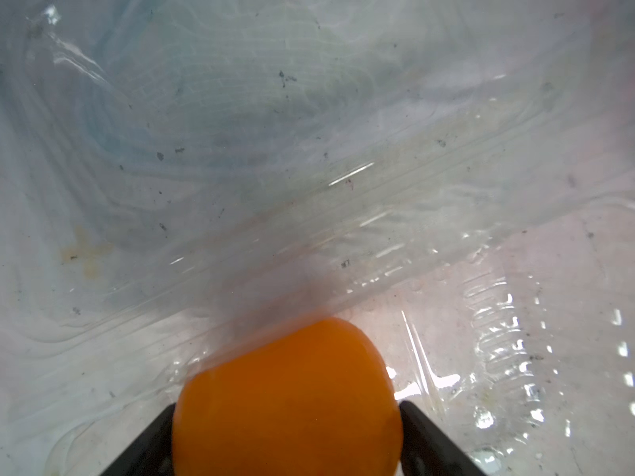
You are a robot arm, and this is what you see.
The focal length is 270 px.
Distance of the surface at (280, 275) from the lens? 12.7cm
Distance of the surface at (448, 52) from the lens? 12.2cm
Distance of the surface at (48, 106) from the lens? 10.7cm
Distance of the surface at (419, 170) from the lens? 12.8cm
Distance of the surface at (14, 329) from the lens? 11.7cm
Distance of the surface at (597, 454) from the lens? 15.9cm
